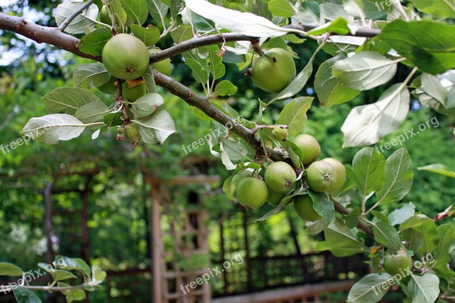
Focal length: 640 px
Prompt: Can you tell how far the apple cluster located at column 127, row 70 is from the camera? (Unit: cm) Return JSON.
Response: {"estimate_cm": 59.9}

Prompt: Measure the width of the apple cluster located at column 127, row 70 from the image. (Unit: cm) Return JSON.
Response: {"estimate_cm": 7.2}

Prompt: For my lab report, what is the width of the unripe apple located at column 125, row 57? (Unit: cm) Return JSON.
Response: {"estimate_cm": 4.2}

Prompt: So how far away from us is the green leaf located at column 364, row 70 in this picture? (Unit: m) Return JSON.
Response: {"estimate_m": 0.534}

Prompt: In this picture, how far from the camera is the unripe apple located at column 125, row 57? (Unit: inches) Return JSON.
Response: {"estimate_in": 23.4}

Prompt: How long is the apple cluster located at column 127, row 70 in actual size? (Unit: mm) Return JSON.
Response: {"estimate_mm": 136}

